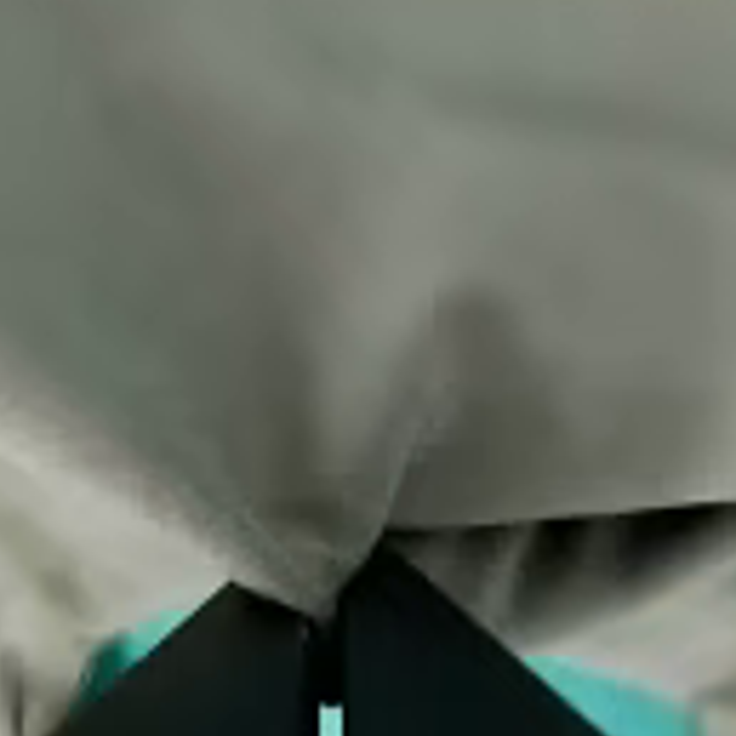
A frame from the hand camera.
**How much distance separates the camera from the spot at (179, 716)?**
roughly 111 mm

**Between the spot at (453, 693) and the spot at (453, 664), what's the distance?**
roughly 6 mm

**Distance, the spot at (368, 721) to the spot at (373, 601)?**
roughly 26 mm

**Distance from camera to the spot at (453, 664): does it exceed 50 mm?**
yes

